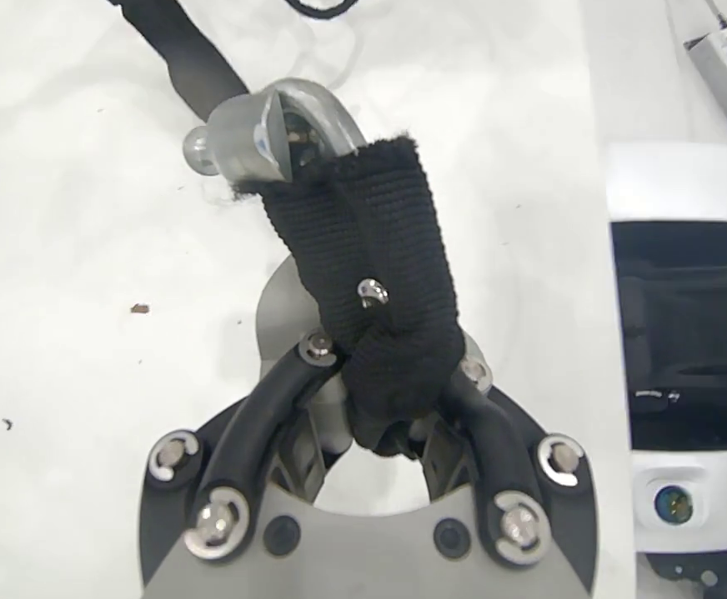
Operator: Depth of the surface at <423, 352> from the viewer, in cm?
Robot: I'd estimate 8.2 centimetres.
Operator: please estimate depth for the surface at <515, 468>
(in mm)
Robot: Depth: 69 millimetres.
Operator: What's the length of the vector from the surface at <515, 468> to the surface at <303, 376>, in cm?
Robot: Estimated: 4.5 centimetres.
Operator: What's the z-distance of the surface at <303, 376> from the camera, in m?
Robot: The depth is 0.088 metres.
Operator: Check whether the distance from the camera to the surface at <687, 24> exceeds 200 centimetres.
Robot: No.
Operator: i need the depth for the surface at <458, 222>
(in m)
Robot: 0.248 metres, roughly.
